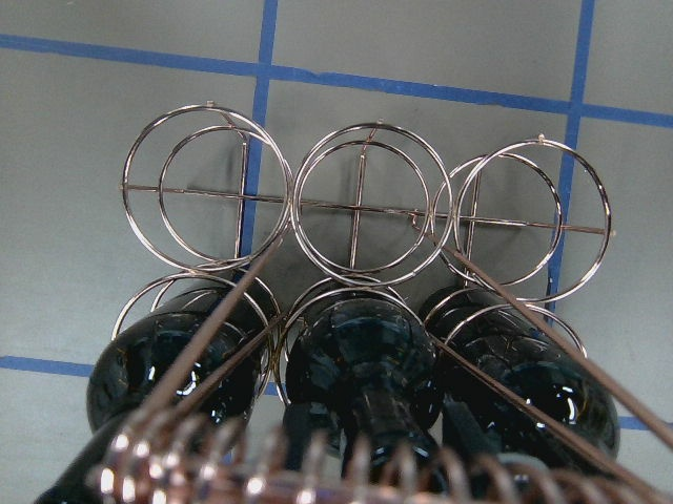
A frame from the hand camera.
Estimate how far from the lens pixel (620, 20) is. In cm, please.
36.1 cm
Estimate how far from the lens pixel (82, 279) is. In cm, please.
36.5 cm
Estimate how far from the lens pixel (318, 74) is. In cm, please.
35.8 cm
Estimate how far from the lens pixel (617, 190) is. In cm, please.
37.1 cm
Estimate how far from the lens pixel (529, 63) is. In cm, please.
36.2 cm
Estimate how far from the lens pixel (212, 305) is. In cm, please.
25.9 cm
